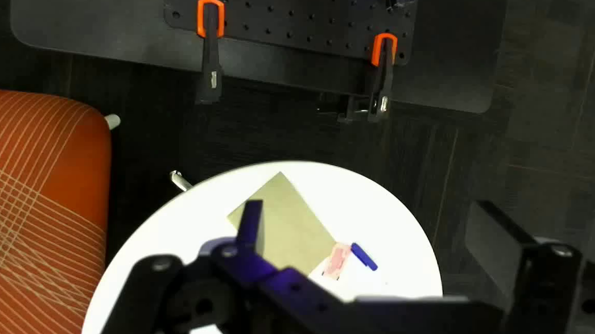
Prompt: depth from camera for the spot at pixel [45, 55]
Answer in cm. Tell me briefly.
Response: That's 110 cm.

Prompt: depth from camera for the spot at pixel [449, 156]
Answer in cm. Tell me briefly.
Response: That's 156 cm.

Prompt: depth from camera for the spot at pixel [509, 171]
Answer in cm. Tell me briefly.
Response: That's 166 cm.

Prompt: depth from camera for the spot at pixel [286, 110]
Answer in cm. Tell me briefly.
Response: That's 133 cm.

